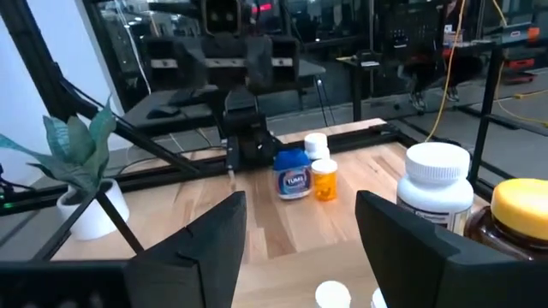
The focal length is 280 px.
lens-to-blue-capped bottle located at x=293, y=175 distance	49 centimetres
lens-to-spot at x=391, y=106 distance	342 centimetres
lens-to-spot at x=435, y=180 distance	23 centimetres
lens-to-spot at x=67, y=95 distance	53 centimetres
